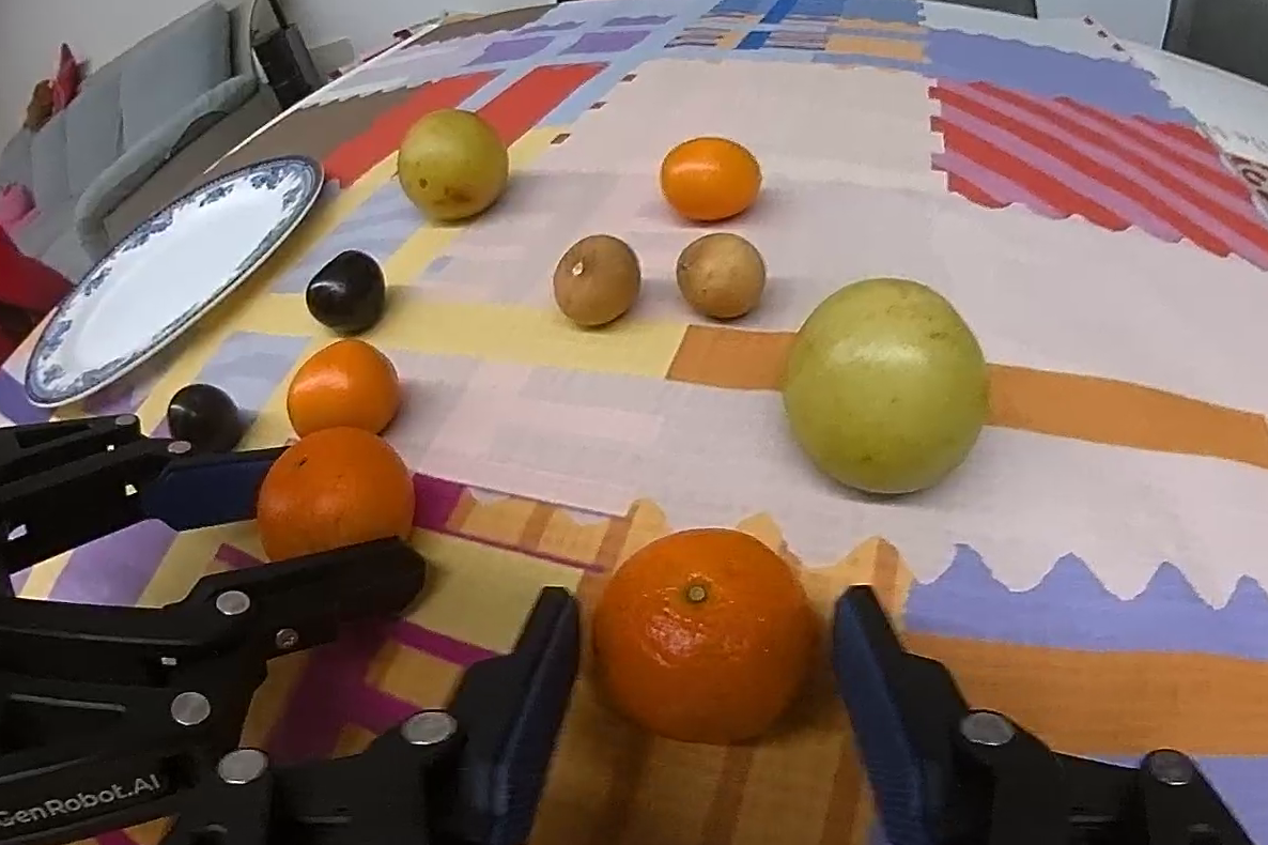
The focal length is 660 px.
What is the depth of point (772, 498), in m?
0.155
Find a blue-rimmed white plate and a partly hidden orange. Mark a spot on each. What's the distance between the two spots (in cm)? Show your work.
Blue-rimmed white plate: at (188, 256), depth ≈ 28.3 cm
Partly hidden orange: at (705, 623), depth ≈ 10.1 cm
Difference in the image plane ≈ 32.4 cm
Depth difference = 28.3 − 10.1 = 18.2 cm
Distance = √(difference in the image plane² + depth difference²) = √(32.4² + 18.2²) = 37.2 cm
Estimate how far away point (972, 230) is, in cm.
22.8
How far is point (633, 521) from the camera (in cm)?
15.4
